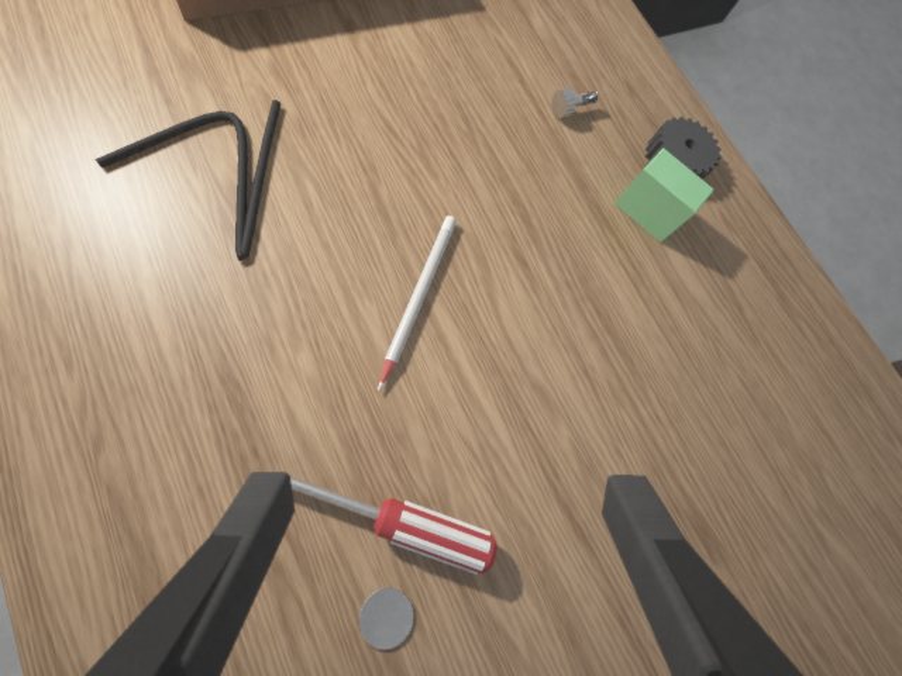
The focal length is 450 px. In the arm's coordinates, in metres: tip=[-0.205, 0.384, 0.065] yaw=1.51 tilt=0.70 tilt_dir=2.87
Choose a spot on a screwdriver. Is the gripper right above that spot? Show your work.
Screwdriver: pixel (417, 528)
Spot straight below the gripper: (404, 488)
Offset right in the picture ≈ 0.005 m
Offset up in the picture ≈ -0.018 m
Picture right, in the arm's axes = (cos(yaw), sin(yaw)) = (cos(1.51), sin(1.51)) = (0.061, 0.998)
Picture up, in the arm's axes = (-sin(yaw), cos(yaw)) = (-0.998, 0.061)
Move = offset right × picture right + offset up × picture up = 0.005 × (0.061, 0.998) + (-0.018) × (-0.998, 0.061) = (0.018, 0.004) m
Target = tip + move = (-0.205, 0.384) + (0.018, 0.004) = (-0.187, 0.388) m
Distance to move = √(0.018² + 0.004²) = 0.018 m
Lined up (within 0.02 m)? 0.018 < 0.02, so yes
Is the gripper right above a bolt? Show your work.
Bolt: pixel (570, 102)
Spot straight below the gripper: (404, 488)
Offset right in the picture ≈ 0.105 m
Offset up in the picture ≈ 0.257 m
Picture right, in the arm's axes = (cos(yaw), sin(yaw)) = (cos(1.51), sin(1.51)) = (0.061, 0.998)
Picture up, in the arm's axes = (-sin(yaw), cos(yaw)) = (-0.998, 0.061)
Move = offset right × picture right + offset up × picture up = 0.105 × (0.061, 0.998) + 0.257 × (-0.998, 0.061) = (-0.250, 0.120) m
Target = tip + move = (-0.205, 0.384) + (-0.250, 0.120) = (-0.455, 0.504) m
Distance to move = √((-0.250)² + 0.120²) = 0.277 m
Lined up (within 0.02 m)? 0.277 ≥ 0.02, so no
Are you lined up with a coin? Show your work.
Coin: pixel (386, 618)
Spot straight below the gripper: (404, 488)
Offset right in the picture ≈ -0.006 m
Offset up in the picture ≈ -0.059 m
Picture right, in the arm's axes = (cos(yaw), sin(yaw)) = (cos(1.51), sin(1.51)) = (0.061, 0.998)
Picture up, in the arm's axes = (-sin(yaw), cos(yaw)) = (-0.998, 0.061)
Move = offset right × picture right + offset up × picture up = -0.006 × (0.061, 0.998) + (-0.059) × (-0.998, 0.061) = (0.059, -0.010) m
Target = tip + move = (-0.205, 0.384) + (0.059, -0.010) = (-0.146, 0.374) m
Distance to move = √(0.059² + (-0.010)²) = 0.060 m
Lined up (within 0.02 m)? 0.060 ≥ 0.02, so no
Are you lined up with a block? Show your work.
Block: pixel (664, 196)
Spot straight below the gripper: (404, 488)
Offset right in the picture ≈ 0.155 m
Offset up in the picture ≈ 0.176 m
Picture right, in the arm's axes = (cos(yaw), sin(yaw)) = (cos(1.51), sin(1.51)) = (0.061, 0.998)
Picture up, in the arm's axes = (-sin(yaw), cos(yaw)) = (-0.998, 0.061)
Move = offset right × picture right + offset up × picture up = 0.155 × (0.061, 0.998) + 0.176 × (-0.998, 0.061) = (-0.166, 0.165) m
Target = tip + move = (-0.205, 0.384) + (-0.166, 0.165) = (-0.371, 0.549) m
Distance to move = √((-0.166)² + 0.165²) = 0.234 m
Lined up (within 0.02 m)? 0.234 ≥ 0.02, so no
